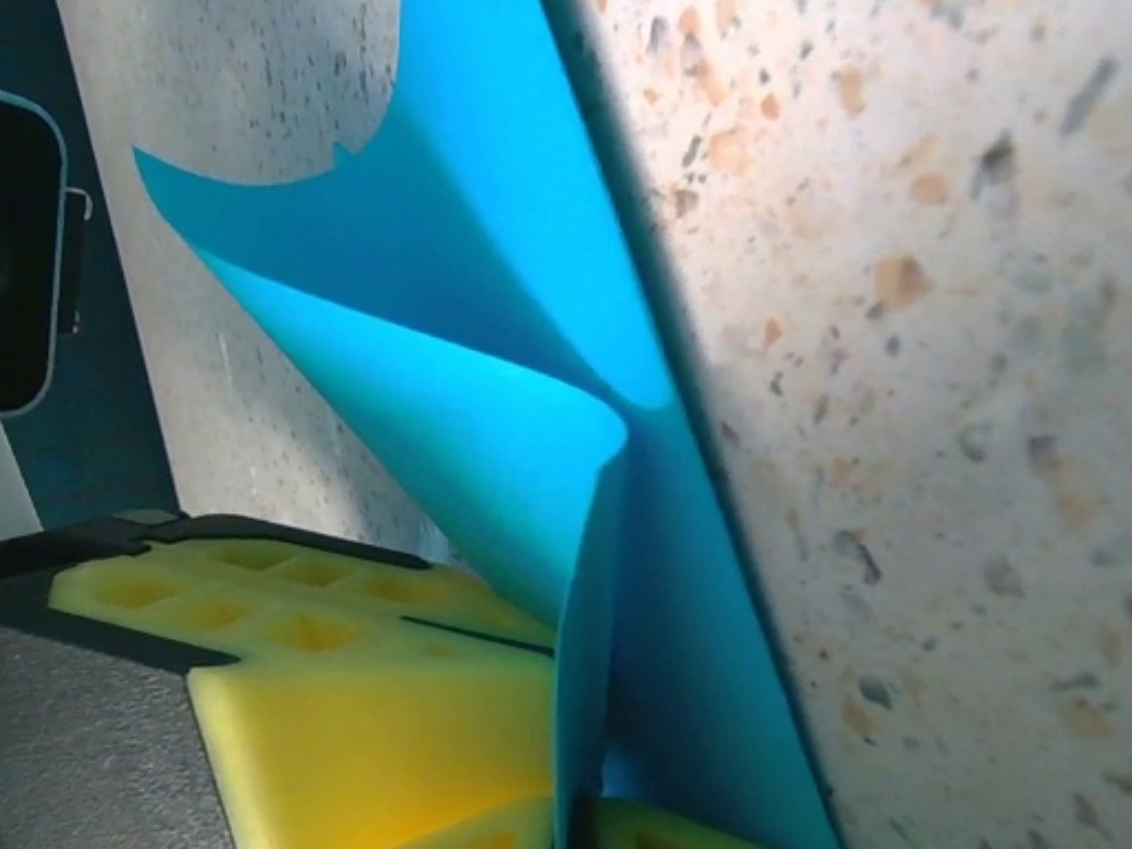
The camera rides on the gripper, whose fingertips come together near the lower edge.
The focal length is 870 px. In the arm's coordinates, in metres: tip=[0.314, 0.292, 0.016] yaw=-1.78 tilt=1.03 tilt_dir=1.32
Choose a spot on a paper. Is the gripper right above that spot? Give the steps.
Paper: at (442, 278)
Spot straight below the gripper: (657, 801)
Gap right in the image ≈ -0.030 m
Gap up in the image ≈ 0.055 m
Image right, in the arm's axes = (cos(yaw), sin(yaw)) = (cos(-1.78), sin(-1.78)) = (-0.208, -0.978)
Image up, in the arm's axes = (-sin(yaw), cos(yaw)) = (0.978, -0.208)
Move = gap right × image right + gap up × image up = -0.030 × (-0.208, -0.978) + 0.055 × (0.978, -0.208) = (0.060, 0.018) m
Goal = tip + move = (0.314, 0.292) + (0.060, 0.018) = (0.374, 0.310) m
Length of the move = √(0.060² + 0.018²) = 0.063 m
Lined up (within 0.02 m)? 0.063 ≥ 0.02, so no
